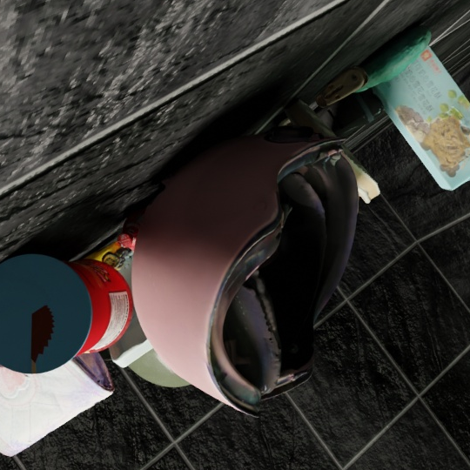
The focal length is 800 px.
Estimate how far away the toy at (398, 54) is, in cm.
86.9
